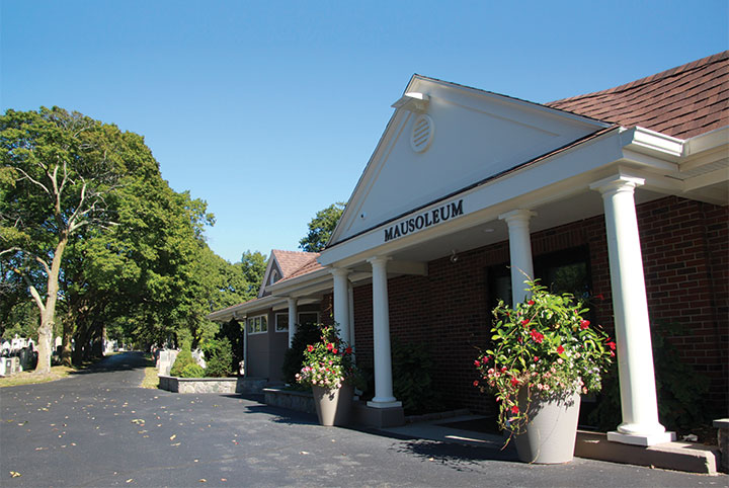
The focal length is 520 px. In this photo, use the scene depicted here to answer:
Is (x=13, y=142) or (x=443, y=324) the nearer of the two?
(x=443, y=324)

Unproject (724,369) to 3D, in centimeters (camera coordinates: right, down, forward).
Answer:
(409, 142, 589)

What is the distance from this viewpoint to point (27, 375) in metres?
25.0

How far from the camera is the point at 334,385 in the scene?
9.10m

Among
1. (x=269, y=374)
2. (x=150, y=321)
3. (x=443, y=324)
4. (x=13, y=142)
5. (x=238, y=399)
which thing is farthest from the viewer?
(x=150, y=321)

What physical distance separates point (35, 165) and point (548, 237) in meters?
27.4

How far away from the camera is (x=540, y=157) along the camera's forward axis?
631 centimetres

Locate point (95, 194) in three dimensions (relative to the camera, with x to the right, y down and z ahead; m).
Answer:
(-14.18, -2.59, 27.36)

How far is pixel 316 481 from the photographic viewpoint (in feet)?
17.3

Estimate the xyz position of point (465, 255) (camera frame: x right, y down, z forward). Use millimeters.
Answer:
(1952, 226, 10047)

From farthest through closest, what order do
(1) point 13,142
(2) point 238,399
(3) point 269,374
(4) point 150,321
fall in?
(4) point 150,321 > (1) point 13,142 > (3) point 269,374 > (2) point 238,399

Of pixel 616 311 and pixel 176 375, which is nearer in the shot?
pixel 616 311

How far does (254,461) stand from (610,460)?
4.03m

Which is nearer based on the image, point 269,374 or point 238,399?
point 238,399

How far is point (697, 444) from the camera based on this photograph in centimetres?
486

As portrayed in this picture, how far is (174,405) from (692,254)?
12489 mm

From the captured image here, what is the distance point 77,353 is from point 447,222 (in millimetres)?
35134

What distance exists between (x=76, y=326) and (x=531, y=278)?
34.3 metres

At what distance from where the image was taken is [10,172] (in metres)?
25.6

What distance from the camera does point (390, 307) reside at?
12336mm

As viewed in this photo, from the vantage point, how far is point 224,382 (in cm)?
1823

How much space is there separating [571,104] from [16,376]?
27454 mm

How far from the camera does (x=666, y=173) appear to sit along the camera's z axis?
221 inches
